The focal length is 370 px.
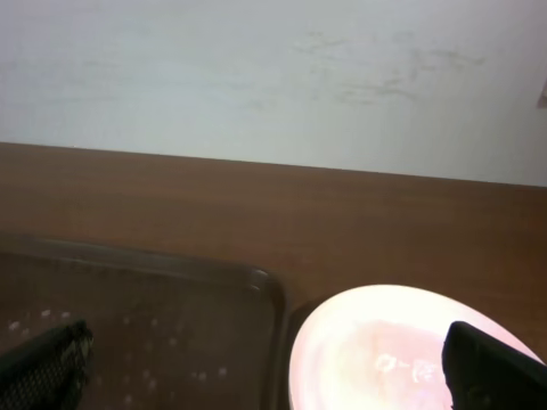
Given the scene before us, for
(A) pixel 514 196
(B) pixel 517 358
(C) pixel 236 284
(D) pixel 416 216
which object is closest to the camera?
(B) pixel 517 358

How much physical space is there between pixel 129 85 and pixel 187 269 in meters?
0.37

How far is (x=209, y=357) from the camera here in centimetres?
28.8

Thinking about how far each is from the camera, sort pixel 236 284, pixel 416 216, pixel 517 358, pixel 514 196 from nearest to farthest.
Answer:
pixel 517 358 → pixel 236 284 → pixel 416 216 → pixel 514 196

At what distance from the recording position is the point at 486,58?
0.53 m

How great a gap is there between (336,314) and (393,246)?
169 mm

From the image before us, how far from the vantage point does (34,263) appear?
37.2cm

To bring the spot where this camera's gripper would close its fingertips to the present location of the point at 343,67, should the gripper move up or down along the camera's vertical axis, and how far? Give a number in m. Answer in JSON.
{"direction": "up", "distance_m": 0.240}

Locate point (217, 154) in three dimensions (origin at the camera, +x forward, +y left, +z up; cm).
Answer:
(63.9, 9.8, 8.8)

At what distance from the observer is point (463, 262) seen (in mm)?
419

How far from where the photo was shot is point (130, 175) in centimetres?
56.7

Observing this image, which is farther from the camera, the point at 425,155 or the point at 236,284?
the point at 425,155

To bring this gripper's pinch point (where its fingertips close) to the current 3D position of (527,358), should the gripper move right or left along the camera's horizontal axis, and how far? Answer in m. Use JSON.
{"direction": "right", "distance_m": 0.052}

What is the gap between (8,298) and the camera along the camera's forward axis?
0.33 m

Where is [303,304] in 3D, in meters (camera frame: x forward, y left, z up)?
(0.347, -0.028, -0.093)

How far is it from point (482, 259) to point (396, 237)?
9.7 centimetres

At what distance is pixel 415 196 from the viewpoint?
558 mm

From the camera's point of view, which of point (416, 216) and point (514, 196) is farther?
point (514, 196)

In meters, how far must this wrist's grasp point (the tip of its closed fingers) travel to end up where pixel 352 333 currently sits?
0.23

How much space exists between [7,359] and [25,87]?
2.256 ft

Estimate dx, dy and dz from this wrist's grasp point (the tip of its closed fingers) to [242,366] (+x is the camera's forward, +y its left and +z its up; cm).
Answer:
(18.7, 2.2, -8.9)

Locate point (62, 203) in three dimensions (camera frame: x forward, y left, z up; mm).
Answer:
(486, 283, 2)

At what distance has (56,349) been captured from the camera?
0.08 m

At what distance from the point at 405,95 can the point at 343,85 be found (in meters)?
0.10

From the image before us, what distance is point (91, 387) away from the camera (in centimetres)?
25.9

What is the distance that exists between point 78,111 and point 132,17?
0.19 metres

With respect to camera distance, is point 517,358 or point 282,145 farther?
point 282,145
